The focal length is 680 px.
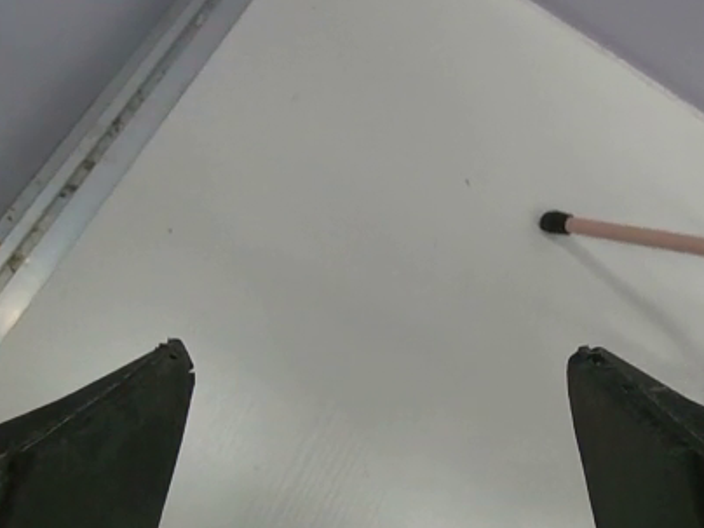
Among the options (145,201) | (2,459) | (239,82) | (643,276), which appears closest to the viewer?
(2,459)

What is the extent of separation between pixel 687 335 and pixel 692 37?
0.882 ft

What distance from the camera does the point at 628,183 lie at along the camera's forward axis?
0.601 metres

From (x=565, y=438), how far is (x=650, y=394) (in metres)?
0.442

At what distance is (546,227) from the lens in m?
0.561

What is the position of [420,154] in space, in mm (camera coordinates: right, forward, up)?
(57, 559, 90)

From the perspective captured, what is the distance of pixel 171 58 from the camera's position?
547mm

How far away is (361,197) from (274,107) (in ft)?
0.321

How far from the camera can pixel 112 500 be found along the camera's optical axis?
11.3cm

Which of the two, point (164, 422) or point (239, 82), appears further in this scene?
point (239, 82)

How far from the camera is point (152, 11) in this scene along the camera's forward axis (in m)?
0.541

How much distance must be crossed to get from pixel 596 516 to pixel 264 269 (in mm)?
392

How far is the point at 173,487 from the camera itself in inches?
17.45

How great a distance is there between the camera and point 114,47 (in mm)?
513

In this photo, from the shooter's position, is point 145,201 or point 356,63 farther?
point 356,63

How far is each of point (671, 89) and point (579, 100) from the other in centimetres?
11.2

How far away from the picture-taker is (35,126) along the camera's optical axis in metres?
0.468

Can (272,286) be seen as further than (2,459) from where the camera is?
Yes

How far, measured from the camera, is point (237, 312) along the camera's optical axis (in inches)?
19.15

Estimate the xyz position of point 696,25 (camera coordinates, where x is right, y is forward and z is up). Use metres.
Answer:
(0.305, 0.582, 0.212)

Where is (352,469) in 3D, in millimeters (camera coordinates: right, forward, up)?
(1, 472, -142)

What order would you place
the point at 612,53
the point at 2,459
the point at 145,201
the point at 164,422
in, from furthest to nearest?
1. the point at 612,53
2. the point at 145,201
3. the point at 164,422
4. the point at 2,459

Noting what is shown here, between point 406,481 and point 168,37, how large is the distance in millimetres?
387
